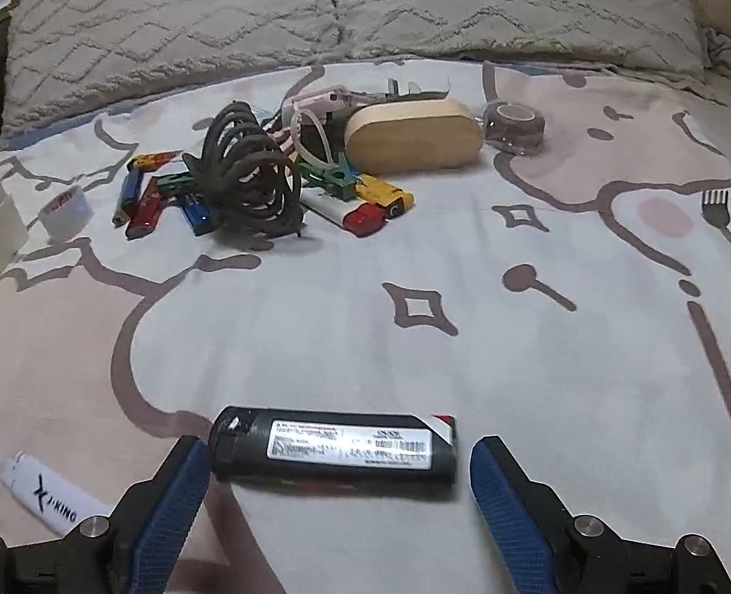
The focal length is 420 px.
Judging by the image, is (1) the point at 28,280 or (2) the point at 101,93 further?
(2) the point at 101,93

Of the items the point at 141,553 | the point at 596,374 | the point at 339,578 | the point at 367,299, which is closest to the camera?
the point at 141,553

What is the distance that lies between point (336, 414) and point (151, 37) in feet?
2.204

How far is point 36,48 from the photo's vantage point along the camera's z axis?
1.582 ft

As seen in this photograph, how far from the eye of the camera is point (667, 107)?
31.3 centimetres

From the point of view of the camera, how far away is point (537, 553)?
67 millimetres

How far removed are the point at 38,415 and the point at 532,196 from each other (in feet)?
0.967

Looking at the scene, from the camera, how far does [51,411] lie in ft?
0.485

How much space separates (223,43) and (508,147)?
47.8 centimetres

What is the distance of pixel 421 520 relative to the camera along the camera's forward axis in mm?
112

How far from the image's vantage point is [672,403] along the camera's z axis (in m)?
0.129

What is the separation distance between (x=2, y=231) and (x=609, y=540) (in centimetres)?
42.8

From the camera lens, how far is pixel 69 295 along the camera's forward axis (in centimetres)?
20.9

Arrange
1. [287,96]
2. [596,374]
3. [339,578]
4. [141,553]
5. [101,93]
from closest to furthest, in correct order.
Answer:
[141,553]
[339,578]
[596,374]
[287,96]
[101,93]

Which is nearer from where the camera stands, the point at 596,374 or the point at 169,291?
the point at 596,374

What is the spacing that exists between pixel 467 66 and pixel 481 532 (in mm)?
377

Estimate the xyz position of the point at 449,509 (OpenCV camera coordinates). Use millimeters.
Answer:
(27, 64, 114)

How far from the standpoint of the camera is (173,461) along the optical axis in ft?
0.301

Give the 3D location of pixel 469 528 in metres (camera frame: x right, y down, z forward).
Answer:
(0.033, 0.069, 0.109)

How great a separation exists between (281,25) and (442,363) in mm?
591

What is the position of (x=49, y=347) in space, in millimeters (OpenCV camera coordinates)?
(-172, 24, 179)

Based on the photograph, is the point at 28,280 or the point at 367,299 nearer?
the point at 367,299

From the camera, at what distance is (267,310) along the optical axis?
0.178 m
